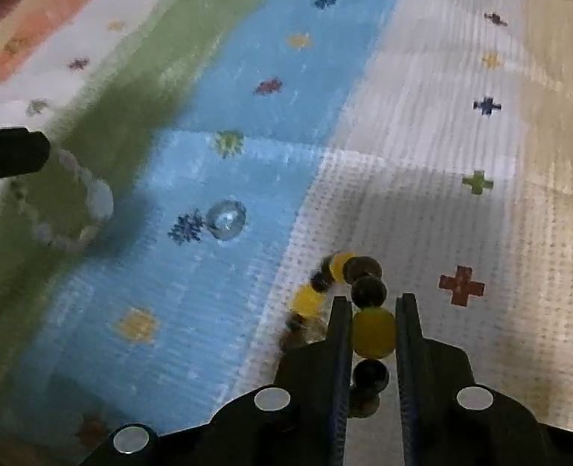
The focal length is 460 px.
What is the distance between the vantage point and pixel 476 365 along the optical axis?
0.171 meters

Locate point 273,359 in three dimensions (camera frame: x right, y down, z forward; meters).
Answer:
(-0.007, 0.054, 0.192)

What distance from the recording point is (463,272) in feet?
0.635

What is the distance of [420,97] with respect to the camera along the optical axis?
0.259 metres

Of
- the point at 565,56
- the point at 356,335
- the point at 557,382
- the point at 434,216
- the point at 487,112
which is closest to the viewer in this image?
the point at 356,335

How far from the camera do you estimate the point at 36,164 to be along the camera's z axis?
0.184 m

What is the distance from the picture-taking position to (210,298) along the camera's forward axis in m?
0.214

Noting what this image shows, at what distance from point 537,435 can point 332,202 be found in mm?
174

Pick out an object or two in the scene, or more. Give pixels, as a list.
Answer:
- pale bead bracelet (73,202)

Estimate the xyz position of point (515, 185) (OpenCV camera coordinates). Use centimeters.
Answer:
(11.6, -2.4, 21.2)

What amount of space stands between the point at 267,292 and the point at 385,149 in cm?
10.0

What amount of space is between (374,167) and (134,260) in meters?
0.137

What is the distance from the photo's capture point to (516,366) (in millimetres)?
167

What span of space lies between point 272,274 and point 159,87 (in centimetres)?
18.0

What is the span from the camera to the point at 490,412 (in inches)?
2.78

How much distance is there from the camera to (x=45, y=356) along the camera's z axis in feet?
0.689

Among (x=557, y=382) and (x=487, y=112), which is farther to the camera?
(x=487, y=112)

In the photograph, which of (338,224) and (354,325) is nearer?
(354,325)
